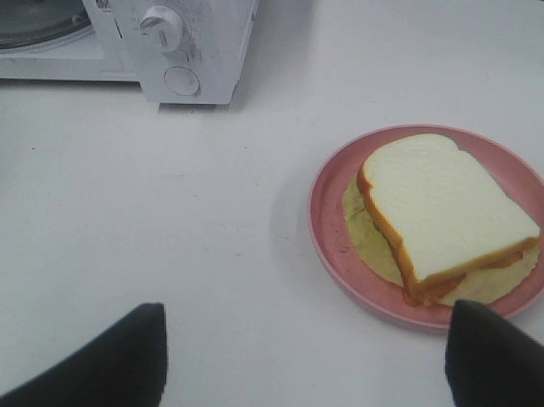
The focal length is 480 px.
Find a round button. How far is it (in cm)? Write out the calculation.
Pixel: (180, 79)
Opposite edges: (165, 81), (198, 81)
Apparent size = 198 - 165 = 33 px
Physical size ≈ 3.4 cm
Depth = focal length * physical size / apparent size = 480 * 3.4 / 33 = 49.5 cm
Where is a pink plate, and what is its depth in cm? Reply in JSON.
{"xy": [520, 181], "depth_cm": 43.3}
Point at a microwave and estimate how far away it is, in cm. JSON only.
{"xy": [178, 47], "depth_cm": 46.2}
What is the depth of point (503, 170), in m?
0.445
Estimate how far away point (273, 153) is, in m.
0.495
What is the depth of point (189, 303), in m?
0.391
